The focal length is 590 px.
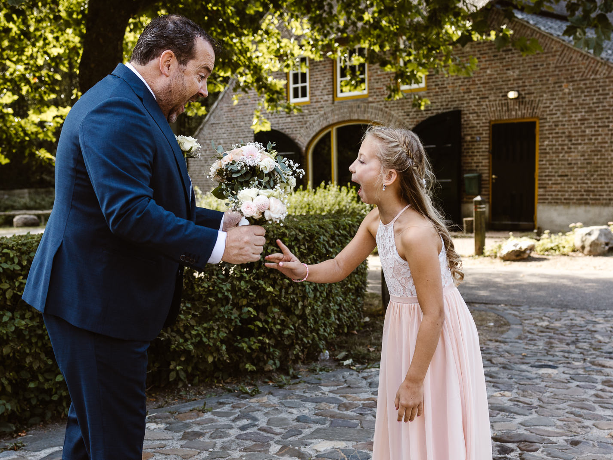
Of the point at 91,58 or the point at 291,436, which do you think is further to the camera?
the point at 91,58

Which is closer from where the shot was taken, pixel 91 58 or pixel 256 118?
pixel 91 58

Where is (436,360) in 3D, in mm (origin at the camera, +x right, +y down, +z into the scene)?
(568, 569, 2589)

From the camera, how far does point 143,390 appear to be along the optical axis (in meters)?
2.31

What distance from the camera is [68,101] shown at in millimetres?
33730

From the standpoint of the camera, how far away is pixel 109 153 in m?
2.03

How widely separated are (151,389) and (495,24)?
14.2 metres

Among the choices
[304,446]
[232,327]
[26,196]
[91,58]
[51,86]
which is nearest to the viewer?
[304,446]

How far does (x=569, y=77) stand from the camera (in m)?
14.7

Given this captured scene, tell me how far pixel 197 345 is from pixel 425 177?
2.69m

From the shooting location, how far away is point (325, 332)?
18.9 ft

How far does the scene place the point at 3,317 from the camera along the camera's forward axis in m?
3.83

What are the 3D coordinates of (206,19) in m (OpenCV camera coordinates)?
(-1.56, -3.29, 9.30)

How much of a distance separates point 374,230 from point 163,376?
107 inches

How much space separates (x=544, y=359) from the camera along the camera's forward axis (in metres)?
5.66

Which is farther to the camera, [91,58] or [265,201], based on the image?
[91,58]

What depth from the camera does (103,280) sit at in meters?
2.13

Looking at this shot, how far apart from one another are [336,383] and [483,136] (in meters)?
12.5

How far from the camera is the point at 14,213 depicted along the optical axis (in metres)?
24.4

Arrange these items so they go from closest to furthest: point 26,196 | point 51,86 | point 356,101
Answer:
point 51,86
point 356,101
point 26,196

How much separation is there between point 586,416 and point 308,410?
78.5 inches

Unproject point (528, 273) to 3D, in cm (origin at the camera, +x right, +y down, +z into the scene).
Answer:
(389, 77, 1038)

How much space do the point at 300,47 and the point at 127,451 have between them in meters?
11.9
